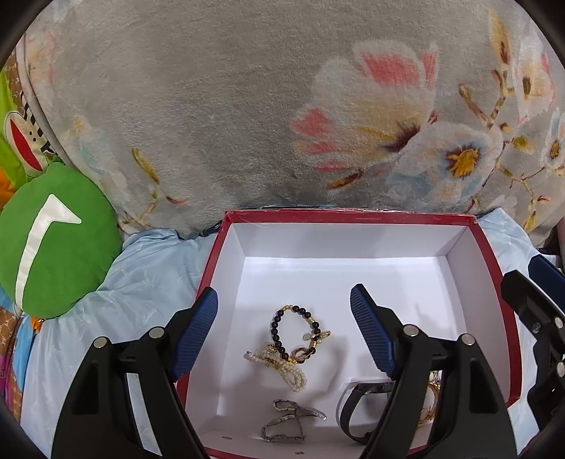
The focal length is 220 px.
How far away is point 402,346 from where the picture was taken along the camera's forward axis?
6.5 centimetres

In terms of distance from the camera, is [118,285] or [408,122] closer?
[408,122]

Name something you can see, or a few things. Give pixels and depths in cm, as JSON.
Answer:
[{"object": "box", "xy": [353, 216], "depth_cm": 23.2}]

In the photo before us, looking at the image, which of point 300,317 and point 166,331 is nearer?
point 166,331

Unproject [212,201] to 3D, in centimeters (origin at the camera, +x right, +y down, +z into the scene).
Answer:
(-11.1, -4.4, 33.0)

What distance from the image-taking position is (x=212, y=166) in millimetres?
279

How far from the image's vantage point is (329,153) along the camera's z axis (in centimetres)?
25.6

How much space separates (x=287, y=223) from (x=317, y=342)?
14.0cm

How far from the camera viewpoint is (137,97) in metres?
0.186

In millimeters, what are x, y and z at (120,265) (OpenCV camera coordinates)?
(-309, 70, 327)

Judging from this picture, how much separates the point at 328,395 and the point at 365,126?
0.991 feet

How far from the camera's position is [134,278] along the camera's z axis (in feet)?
0.996

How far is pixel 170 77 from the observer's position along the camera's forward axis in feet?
0.572

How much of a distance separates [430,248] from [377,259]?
3.31 inches

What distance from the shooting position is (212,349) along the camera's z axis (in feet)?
0.617

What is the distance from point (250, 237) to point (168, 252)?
6.49 inches

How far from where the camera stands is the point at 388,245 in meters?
0.263

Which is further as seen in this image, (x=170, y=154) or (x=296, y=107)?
(x=170, y=154)
